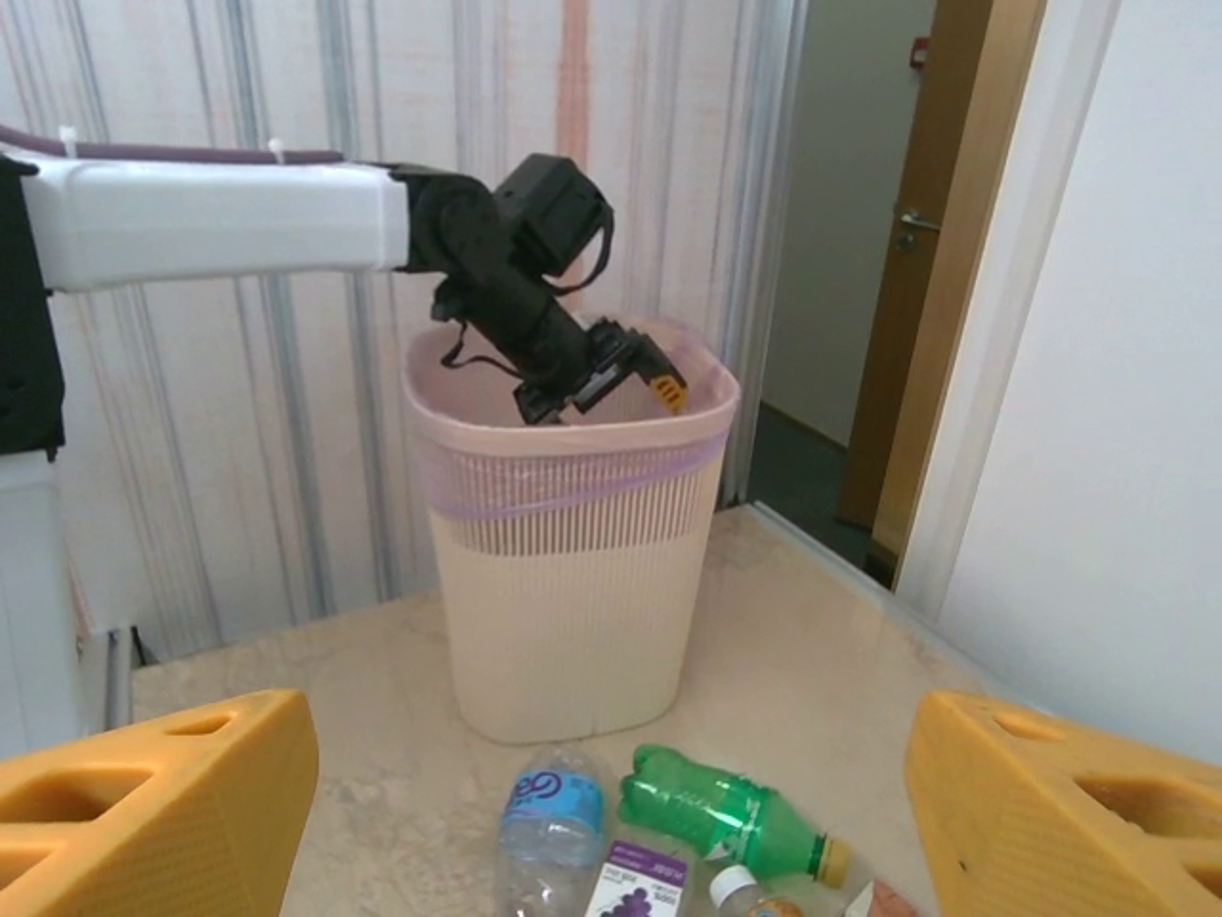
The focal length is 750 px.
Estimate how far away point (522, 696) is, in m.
0.598
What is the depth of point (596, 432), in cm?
48.5
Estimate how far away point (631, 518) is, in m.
0.534
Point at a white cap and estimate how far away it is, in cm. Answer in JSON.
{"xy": [736, 877], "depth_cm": 48.5}
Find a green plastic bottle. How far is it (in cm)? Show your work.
Position in the image: (736, 820)
Opposite edges: (625, 778), (847, 865)
Span in the image = sqrt((847 - 625)^2 + (865 - 778)^2) = 238 px
Physical span: about 15.9 cm
Depth = focal length * physical span / span in the image = 750 * 15.9 / 238 = 50.1 cm
